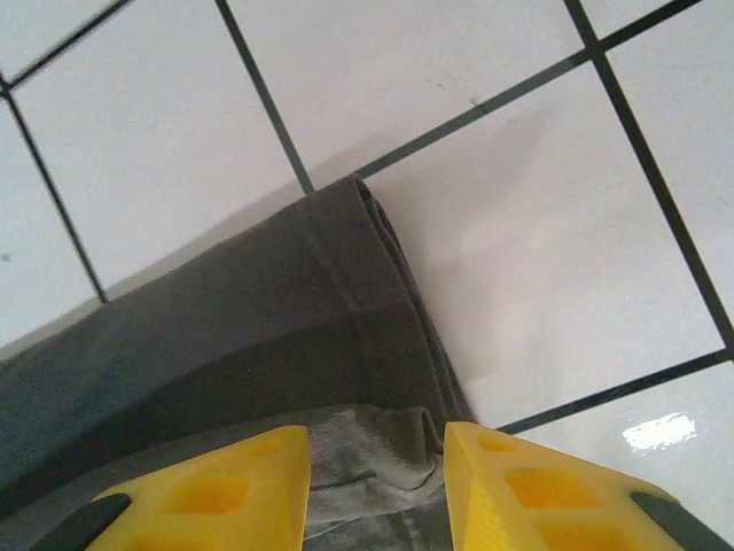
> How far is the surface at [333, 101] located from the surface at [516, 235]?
77 mm
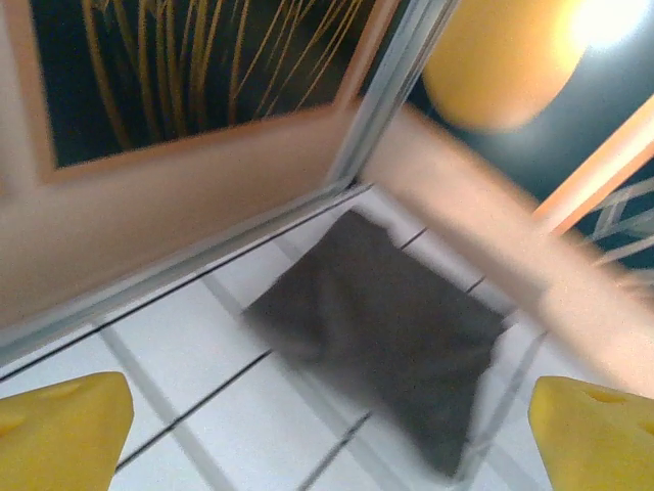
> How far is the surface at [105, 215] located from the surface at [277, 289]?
155 mm
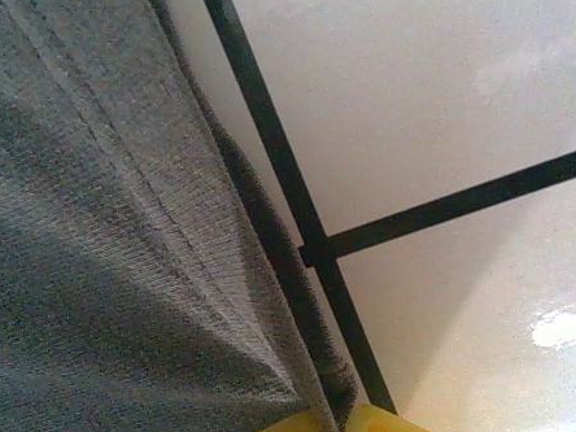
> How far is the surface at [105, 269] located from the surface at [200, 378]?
24 mm
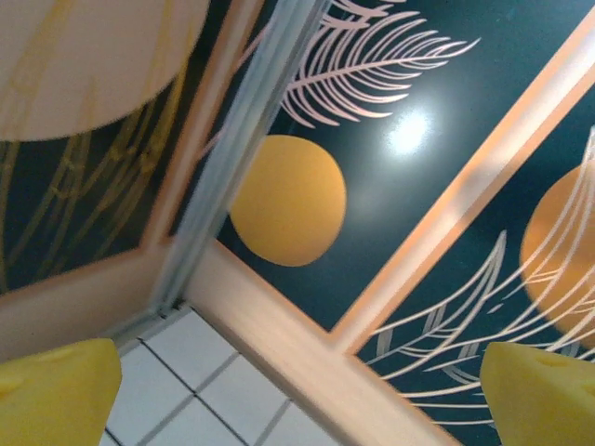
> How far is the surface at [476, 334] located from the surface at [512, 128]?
226 mm
